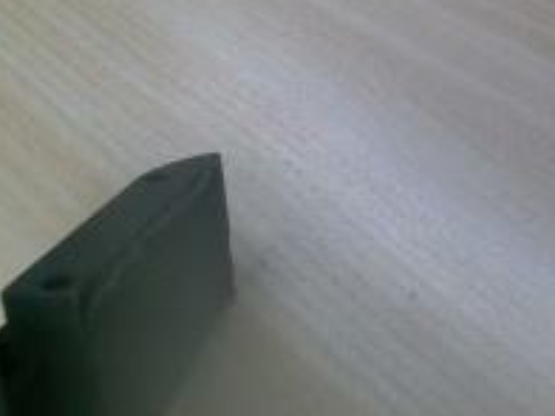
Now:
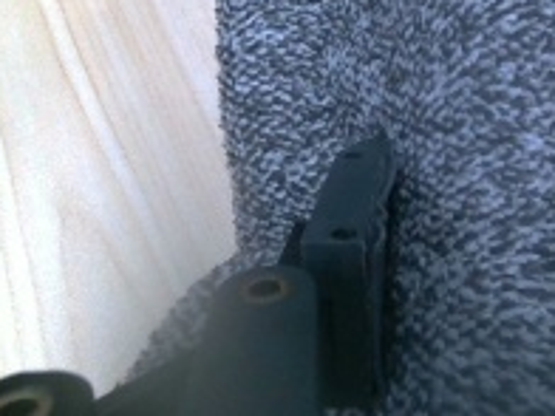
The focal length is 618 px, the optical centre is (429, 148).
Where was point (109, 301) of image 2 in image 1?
out of view
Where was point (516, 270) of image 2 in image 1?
out of view
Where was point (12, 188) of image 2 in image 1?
out of view
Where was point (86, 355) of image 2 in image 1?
out of view
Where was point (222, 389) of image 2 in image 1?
on the gripper
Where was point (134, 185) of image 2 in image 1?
out of view
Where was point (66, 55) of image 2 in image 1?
out of view
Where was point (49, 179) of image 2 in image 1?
out of view
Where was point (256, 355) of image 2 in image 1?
on the gripper
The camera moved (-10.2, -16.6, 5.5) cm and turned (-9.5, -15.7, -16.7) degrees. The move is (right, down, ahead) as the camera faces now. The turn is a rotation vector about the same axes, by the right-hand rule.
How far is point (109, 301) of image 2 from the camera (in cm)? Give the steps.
Match in image 1: out of view, so can't triangulate
Depth: about 12.8 cm
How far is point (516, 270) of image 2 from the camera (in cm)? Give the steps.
Match in image 1: out of view, so can't triangulate
Depth: about 8.1 cm
